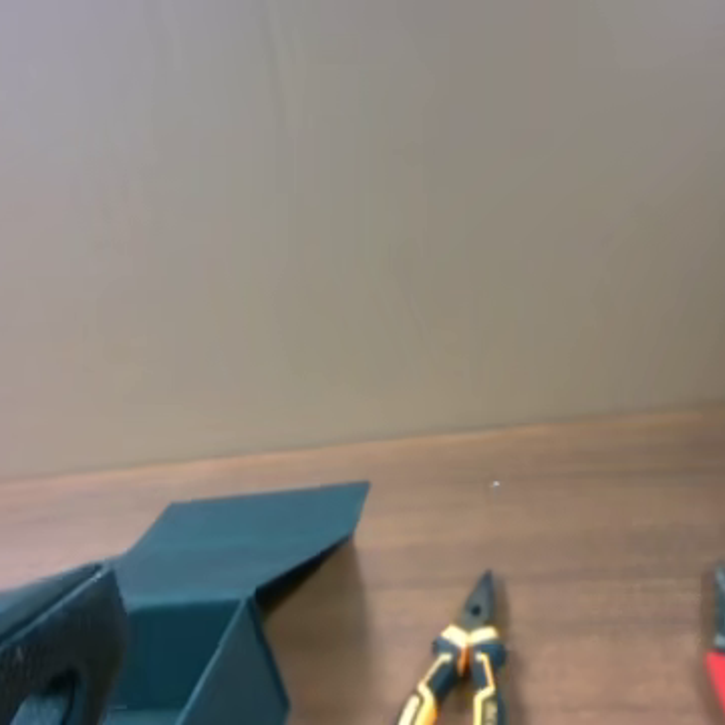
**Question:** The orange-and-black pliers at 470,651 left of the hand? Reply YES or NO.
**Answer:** NO.

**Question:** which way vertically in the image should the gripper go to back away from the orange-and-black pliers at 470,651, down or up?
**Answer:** Up.

